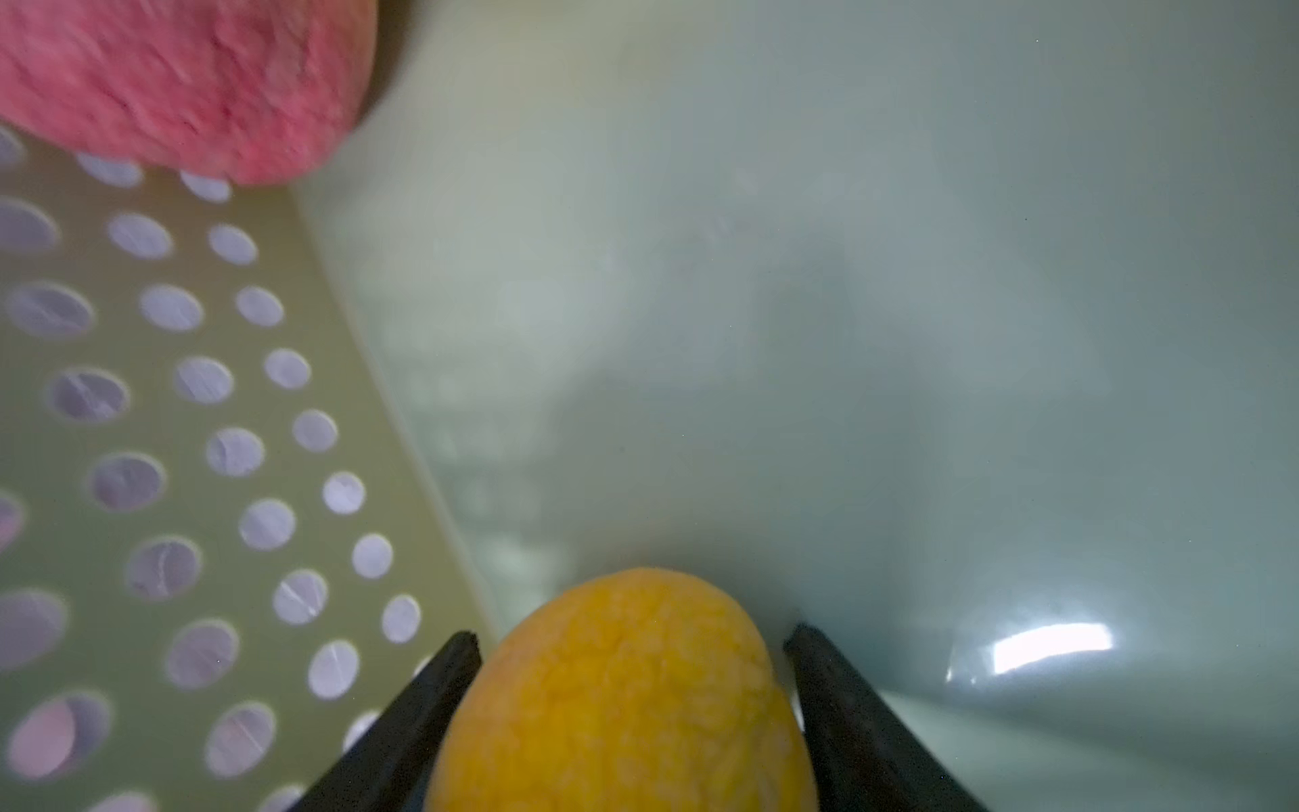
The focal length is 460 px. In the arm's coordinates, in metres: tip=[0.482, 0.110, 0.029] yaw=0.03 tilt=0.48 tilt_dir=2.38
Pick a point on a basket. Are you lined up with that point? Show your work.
Basket: at (212, 421)
Spot straight below the gripper: (657, 620)
Offset right in the image: about -0.094 m
Offset up in the image: about 0.044 m
Image right, in the arm's axes = (cos(yaw), sin(yaw)) = (cos(0.03), sin(0.03)) = (1.000, 0.030)
Image up, in the arm's axes = (-sin(yaw), cos(yaw)) = (-0.030, 1.000)
Move = offset right * image right + offset up * image up = -0.094 * (1.000, 0.030) + 0.044 * (-0.030, 1.000) = (-0.095, 0.041) m
Target = tip + move = (0.482, 0.110) + (-0.095, 0.041) = (0.387, 0.151) m
Length of the move = sqrt((-0.095)^2 + 0.041^2) = 0.103 m
Lined up (within 0.02 m)? 0.103 >= 0.02, so no
